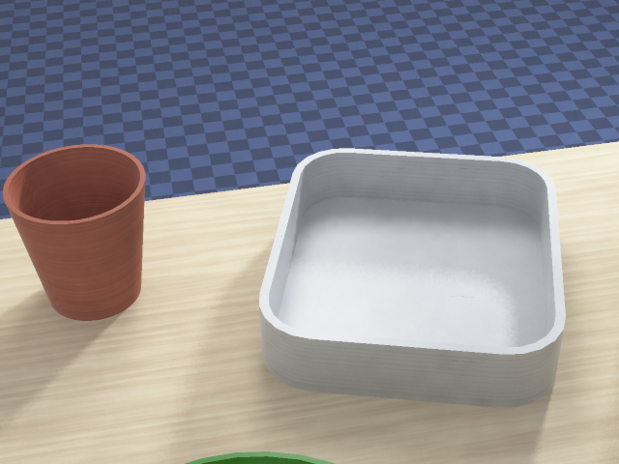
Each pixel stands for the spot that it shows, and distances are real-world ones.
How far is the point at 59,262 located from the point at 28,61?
1.89m

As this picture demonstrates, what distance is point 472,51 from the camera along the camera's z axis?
92.96 inches

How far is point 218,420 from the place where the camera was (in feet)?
1.86

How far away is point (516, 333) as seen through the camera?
0.61 meters

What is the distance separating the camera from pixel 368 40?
241.9 centimetres

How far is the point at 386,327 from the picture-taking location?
617 millimetres

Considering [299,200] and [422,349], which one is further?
[299,200]

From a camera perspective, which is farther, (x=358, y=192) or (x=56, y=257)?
(x=358, y=192)

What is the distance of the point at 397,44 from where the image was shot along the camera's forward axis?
239.6cm

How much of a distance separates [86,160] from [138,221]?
0.06 m

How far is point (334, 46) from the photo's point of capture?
2396 millimetres

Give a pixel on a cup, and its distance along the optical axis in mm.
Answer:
(84, 249), 589 mm

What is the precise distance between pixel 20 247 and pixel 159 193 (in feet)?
4.12

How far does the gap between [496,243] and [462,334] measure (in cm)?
9.2

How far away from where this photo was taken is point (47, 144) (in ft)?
6.86

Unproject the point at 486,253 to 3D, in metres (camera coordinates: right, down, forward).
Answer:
(0.113, 0.014, 0.671)

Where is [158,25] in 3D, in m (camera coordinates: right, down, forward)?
(-0.362, -0.494, 2.505)

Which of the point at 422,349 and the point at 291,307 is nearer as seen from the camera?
the point at 422,349
